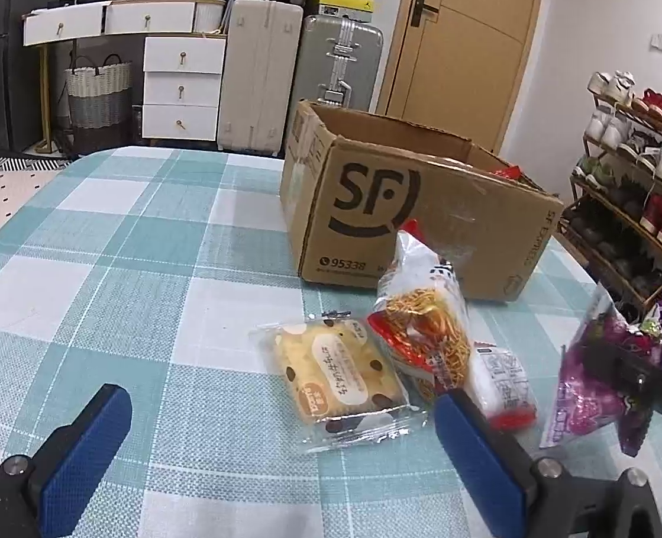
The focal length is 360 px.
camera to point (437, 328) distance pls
~21.9 cm.
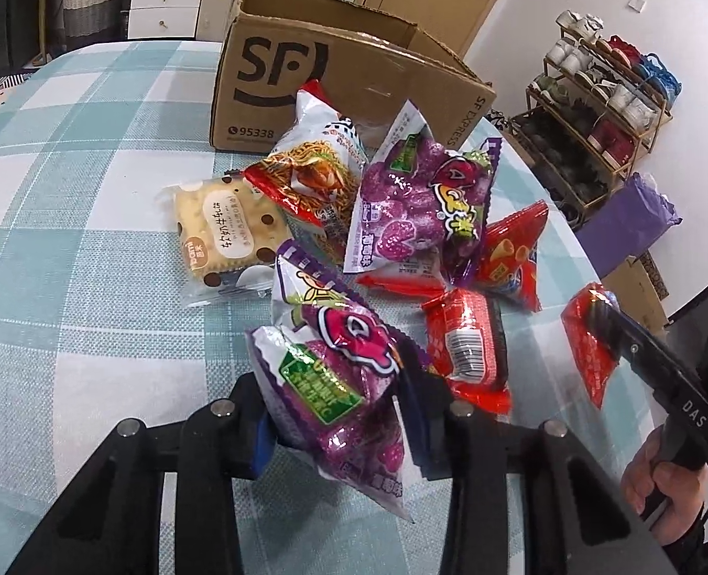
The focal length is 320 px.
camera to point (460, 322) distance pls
~20.3 cm.
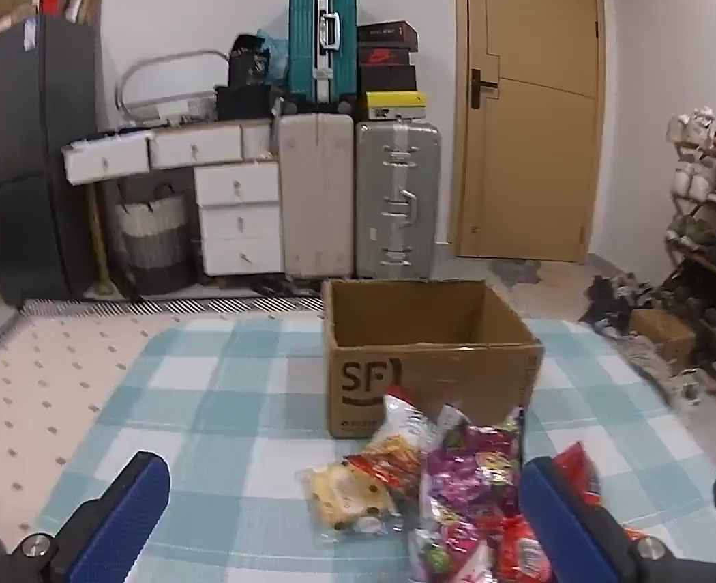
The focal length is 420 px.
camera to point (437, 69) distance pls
~249.7 cm.
